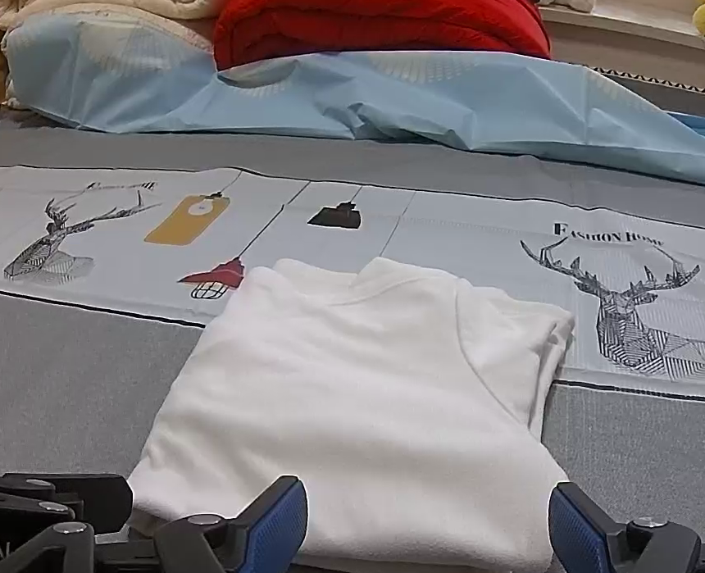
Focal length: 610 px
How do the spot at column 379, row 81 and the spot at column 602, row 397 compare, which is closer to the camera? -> spot at column 602, row 397
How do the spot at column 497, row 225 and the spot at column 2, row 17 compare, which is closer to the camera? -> spot at column 497, row 225
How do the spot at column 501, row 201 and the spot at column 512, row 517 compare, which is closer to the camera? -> spot at column 512, row 517
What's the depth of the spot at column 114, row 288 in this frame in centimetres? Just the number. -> 56.4
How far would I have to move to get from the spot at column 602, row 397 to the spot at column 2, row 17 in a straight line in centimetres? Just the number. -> 141.5
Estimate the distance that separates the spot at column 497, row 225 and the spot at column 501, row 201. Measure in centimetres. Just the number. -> 6.7
